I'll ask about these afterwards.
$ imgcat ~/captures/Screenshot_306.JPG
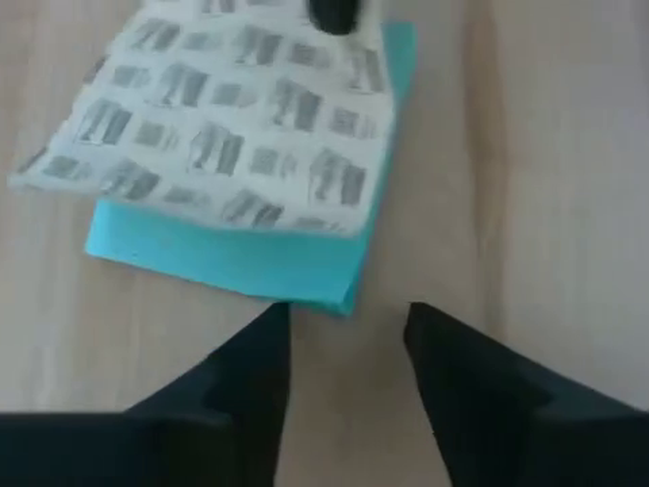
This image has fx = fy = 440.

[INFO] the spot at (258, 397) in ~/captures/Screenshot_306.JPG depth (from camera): 7.1 cm.
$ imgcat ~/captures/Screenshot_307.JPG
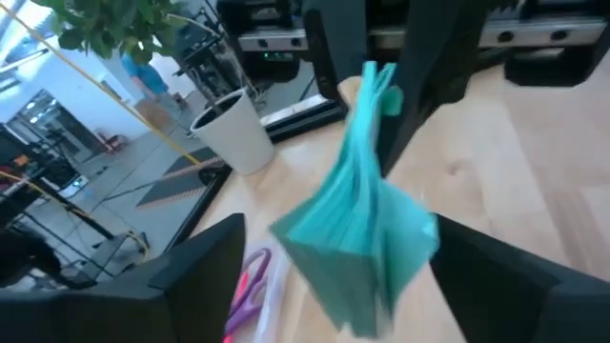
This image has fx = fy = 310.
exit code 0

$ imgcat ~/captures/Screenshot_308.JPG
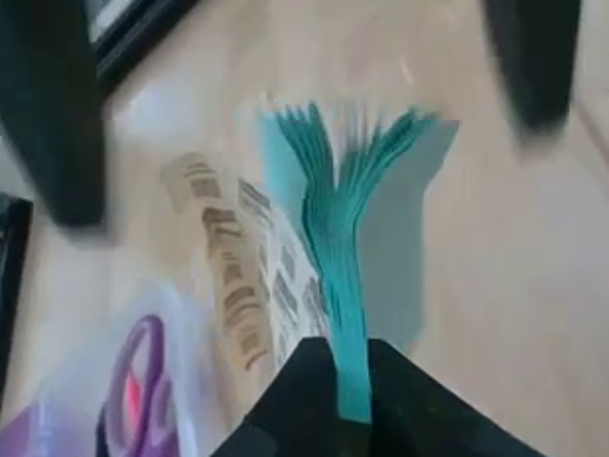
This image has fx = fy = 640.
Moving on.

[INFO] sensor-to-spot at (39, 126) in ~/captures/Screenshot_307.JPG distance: 482.2 cm.
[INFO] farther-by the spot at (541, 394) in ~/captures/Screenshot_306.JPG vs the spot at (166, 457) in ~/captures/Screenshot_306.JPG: 2.5 cm.
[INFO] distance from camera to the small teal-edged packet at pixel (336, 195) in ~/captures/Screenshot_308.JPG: 11.6 cm.
